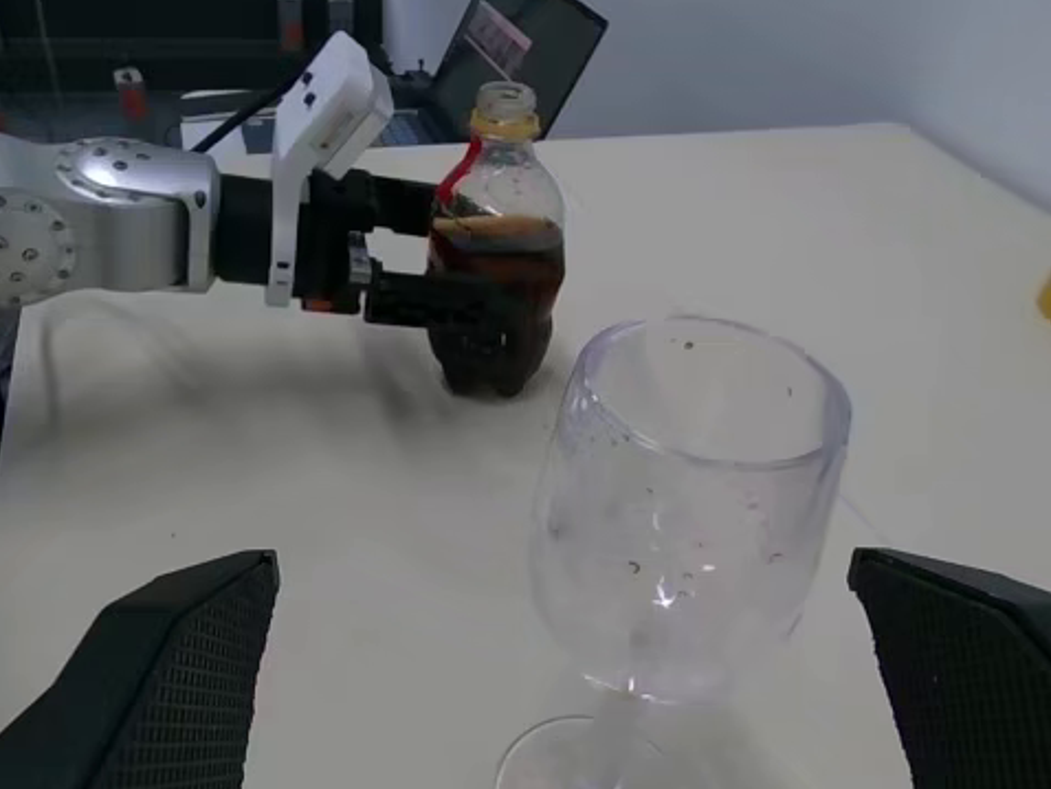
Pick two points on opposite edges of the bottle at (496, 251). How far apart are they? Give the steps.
True span ≈ 14.8 cm
Edge pixels: (496, 82), (496, 392)
Span in pixels = 392 - 82 = 310 px
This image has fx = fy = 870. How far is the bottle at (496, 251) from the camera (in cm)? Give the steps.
Depth = focal length × true span / span in pixels = 870 × 14.8 / 310 = 41.5 cm
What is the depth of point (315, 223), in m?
0.388
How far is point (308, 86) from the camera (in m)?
0.375
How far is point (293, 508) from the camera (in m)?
0.389
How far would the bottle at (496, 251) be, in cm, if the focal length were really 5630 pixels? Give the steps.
Depth = focal length × true span / span in pixels = 5630 × 14.8 / 310 = 268.8 cm
